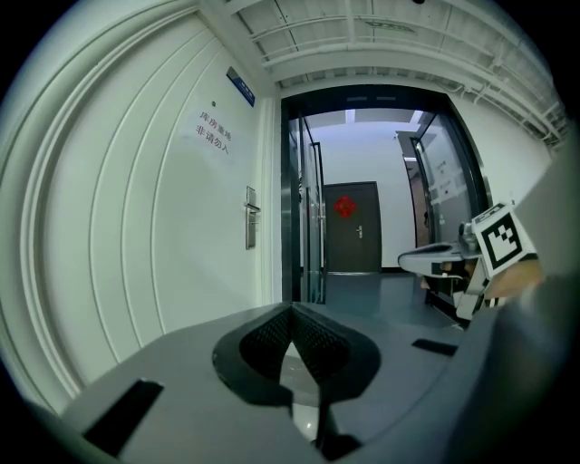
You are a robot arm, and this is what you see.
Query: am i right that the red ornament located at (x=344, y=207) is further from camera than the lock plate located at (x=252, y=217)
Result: Yes.
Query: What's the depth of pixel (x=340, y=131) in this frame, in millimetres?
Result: About 3278 mm.
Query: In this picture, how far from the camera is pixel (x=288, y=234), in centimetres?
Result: About 99.8 cm.
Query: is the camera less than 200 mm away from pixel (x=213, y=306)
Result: No.
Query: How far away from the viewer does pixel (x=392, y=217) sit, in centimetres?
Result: About 288.9 cm.
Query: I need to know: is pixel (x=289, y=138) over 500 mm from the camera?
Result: Yes.
